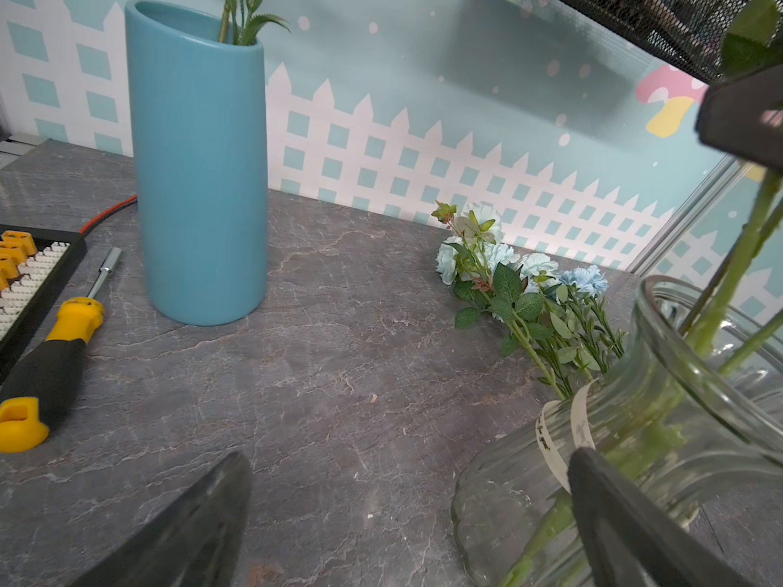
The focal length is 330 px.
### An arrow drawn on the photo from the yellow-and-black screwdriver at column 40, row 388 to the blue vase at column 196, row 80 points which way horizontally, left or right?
Right.

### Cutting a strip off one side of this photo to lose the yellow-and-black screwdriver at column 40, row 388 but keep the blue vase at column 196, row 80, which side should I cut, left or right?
Left.

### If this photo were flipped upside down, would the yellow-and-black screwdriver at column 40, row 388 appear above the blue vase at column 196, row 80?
Yes.

